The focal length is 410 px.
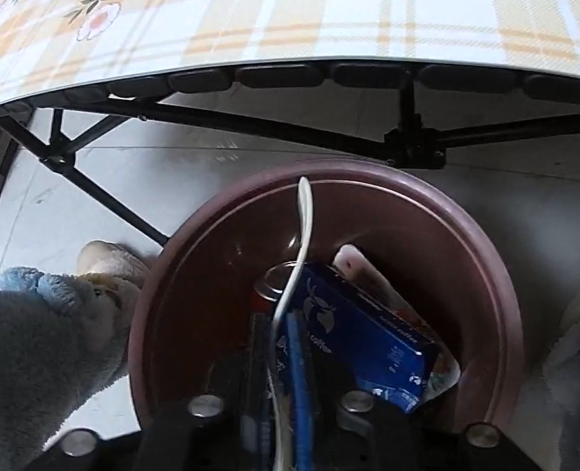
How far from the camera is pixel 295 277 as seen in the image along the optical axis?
0.144m

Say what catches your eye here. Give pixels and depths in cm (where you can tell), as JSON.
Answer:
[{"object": "round brown plastic bin", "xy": [489, 279], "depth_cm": 22.6}, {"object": "red can", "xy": [272, 281], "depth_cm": 36.5}, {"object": "dark blue coffee box", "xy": [364, 331], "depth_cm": 27.9}, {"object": "thin white plastic spoon", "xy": [303, 226]}]

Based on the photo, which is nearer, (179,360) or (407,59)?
(407,59)

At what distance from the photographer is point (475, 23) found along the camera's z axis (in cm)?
10.3

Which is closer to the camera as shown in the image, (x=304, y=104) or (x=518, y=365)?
(x=518, y=365)

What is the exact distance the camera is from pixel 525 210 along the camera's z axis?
551mm

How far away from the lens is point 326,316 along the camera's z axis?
302 mm

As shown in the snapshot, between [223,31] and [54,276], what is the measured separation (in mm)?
391

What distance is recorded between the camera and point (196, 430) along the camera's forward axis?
0.072 m

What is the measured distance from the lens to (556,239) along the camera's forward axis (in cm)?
52.1

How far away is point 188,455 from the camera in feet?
0.210

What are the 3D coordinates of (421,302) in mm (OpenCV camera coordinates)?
(115, 59, 338)

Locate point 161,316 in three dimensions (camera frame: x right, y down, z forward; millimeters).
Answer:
(-95, 61, 289)

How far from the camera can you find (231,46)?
0.411ft

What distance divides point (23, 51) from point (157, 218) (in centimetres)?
56.8

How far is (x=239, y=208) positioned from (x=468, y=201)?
0.426m

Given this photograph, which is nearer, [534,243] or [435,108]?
[534,243]
